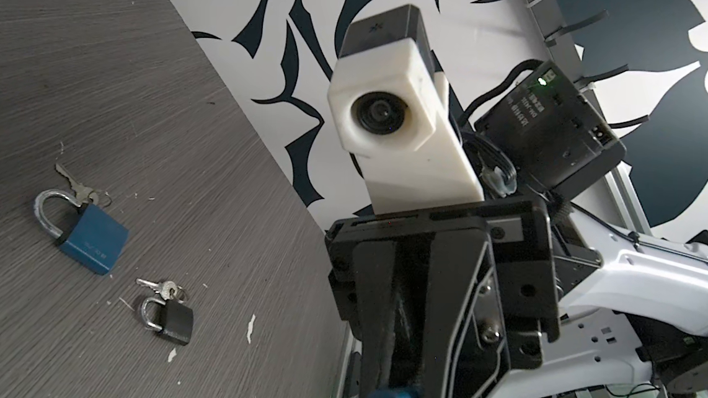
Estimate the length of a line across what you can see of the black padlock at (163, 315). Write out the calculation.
True size ≈ 4.8 cm
Edge pixels: (140, 305), (192, 328)
Size in the image = sqrt((192 - 140)^2 + (328 - 305)^2) = 57 px
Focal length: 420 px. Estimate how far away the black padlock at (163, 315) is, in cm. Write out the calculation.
Distance from the camera = focal length * true size / size in the image = 420 * 4.8 / 57 = 35.4 cm
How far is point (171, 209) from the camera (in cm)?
43.6
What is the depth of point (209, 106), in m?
0.582
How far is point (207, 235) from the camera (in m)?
0.465
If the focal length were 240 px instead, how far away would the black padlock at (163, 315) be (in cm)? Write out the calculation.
Distance from the camera = focal length * true size / size in the image = 240 * 4.8 / 57 = 20.2 cm
